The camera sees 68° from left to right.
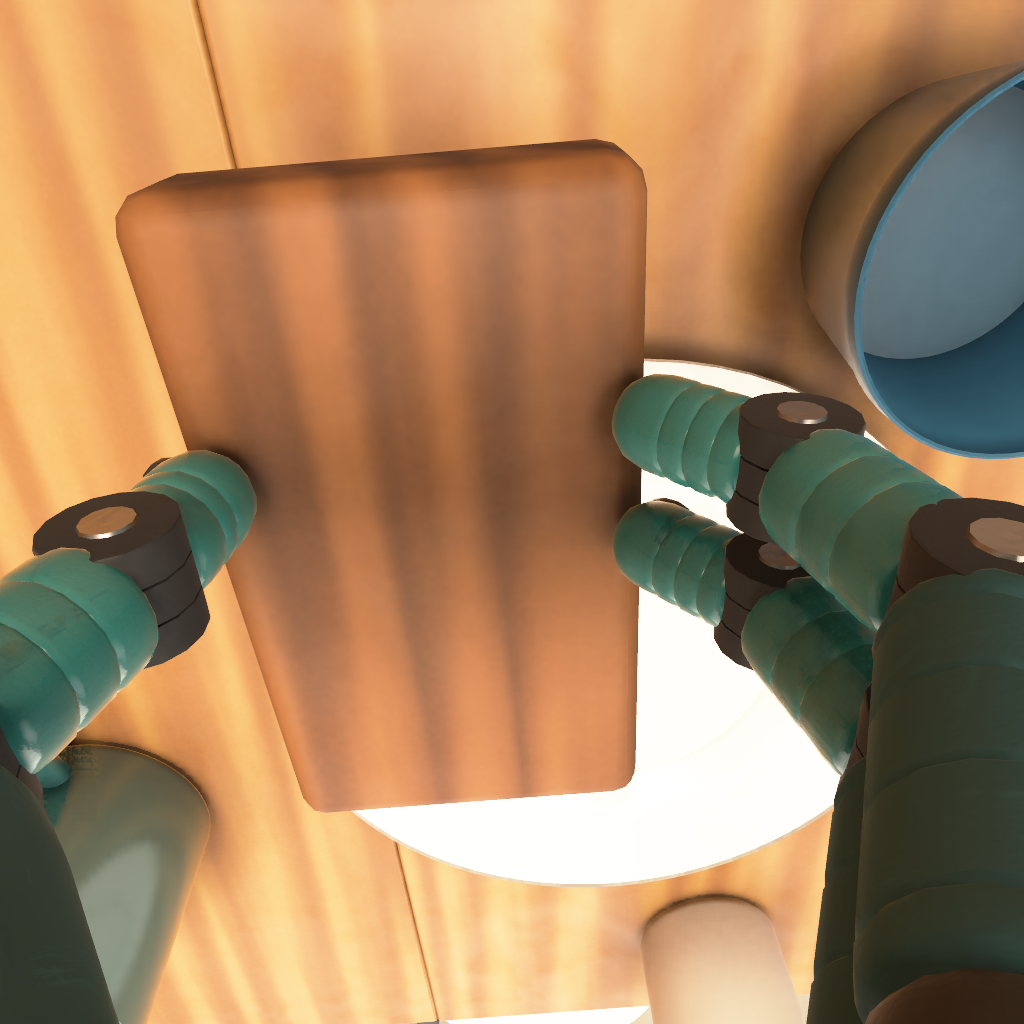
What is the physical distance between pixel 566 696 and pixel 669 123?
15.6 centimetres

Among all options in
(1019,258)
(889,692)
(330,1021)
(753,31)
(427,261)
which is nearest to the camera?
(889,692)

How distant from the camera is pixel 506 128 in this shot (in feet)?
0.685

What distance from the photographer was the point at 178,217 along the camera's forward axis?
0.110 m

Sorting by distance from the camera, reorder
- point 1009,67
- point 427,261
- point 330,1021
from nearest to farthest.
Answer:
1. point 427,261
2. point 1009,67
3. point 330,1021

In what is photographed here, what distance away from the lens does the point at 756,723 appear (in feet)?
1.029

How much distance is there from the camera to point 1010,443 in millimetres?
204

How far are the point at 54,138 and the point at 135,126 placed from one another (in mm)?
23

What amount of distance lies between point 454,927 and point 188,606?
0.351 m

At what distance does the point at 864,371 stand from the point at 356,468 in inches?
5.06

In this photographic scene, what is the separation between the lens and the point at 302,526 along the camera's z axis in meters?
0.137

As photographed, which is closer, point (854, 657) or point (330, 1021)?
point (854, 657)

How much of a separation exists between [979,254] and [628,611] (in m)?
0.169

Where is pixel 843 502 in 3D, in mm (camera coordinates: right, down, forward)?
(37, -1, 86)

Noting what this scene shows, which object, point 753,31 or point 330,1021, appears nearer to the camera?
point 753,31

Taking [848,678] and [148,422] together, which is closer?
[848,678]

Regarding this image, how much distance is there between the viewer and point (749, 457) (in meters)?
0.102

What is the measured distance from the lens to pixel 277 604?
0.146 m

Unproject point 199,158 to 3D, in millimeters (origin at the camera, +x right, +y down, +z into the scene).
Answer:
(-86, -97, 210)

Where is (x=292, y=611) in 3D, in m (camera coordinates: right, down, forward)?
(-0.042, 0.019, 0.147)

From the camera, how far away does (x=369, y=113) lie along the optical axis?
206mm

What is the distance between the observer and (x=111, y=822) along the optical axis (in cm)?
29.1

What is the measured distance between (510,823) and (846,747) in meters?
0.264
